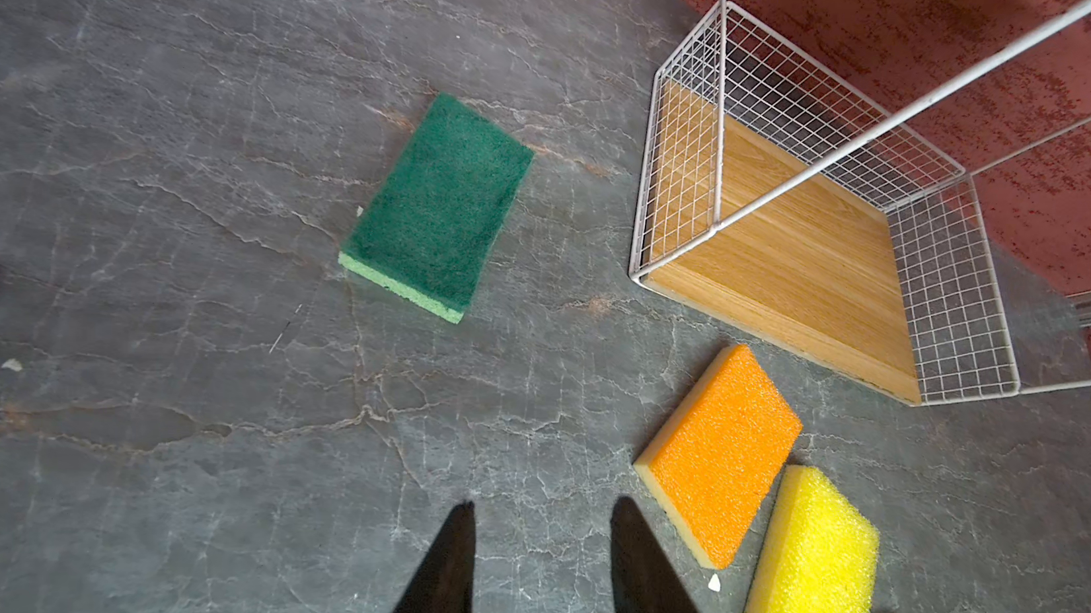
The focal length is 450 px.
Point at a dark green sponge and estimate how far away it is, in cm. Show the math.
Location: (441, 205)
Endpoints: (396, 293), (487, 118)
Span in pixels = √((487 - 396)² + (293 - 118)²) = 197 px
True span ≈ 11.7 cm
Distance from the camera = focal length × true span / span in pixels = 450 × 11.7 / 197 = 26.7 cm
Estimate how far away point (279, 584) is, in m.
0.185
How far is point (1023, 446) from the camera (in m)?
0.458
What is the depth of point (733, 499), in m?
0.267
